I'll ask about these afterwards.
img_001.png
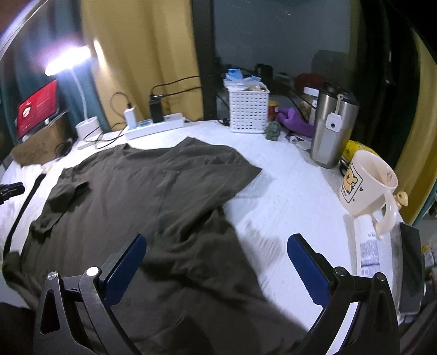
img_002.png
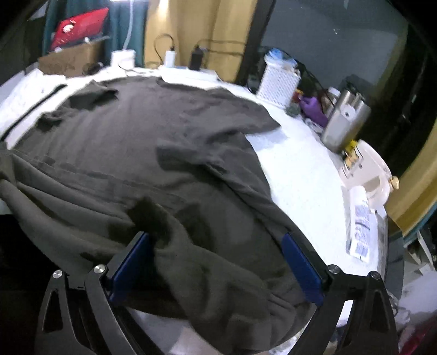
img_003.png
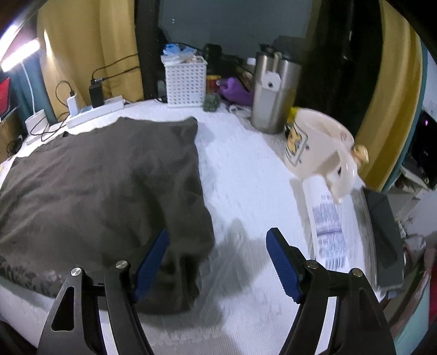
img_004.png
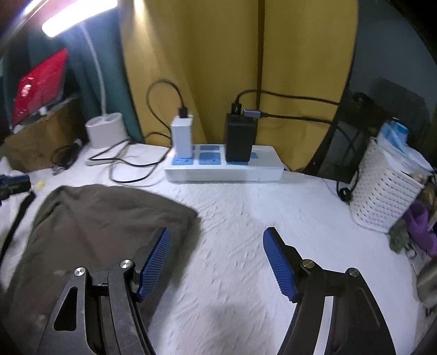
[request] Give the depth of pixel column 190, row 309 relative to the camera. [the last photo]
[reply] 12.9 cm
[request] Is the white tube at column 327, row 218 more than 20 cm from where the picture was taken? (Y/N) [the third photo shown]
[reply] N
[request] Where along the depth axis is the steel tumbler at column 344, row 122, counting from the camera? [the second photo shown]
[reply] 25.9 cm
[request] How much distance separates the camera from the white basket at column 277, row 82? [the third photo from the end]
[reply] 37.0 cm
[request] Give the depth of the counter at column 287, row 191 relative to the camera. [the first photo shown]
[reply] 25.9 cm
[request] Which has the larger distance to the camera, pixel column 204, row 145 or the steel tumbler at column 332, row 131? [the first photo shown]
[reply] pixel column 204, row 145
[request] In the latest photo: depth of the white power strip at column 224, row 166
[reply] 24.5 cm
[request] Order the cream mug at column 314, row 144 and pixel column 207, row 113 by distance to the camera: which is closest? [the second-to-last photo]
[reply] the cream mug at column 314, row 144
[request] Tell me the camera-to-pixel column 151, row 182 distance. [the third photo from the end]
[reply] 16.2 cm
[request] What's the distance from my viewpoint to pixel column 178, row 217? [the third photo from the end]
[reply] 14.0 cm
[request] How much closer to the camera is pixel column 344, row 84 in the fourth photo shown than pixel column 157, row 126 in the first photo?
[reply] 31.3 cm
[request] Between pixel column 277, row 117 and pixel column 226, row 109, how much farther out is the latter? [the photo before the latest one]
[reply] 10.1 cm
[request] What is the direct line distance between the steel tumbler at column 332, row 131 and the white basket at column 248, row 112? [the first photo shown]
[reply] 20.8 cm
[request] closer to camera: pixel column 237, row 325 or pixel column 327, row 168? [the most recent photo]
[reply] pixel column 237, row 325
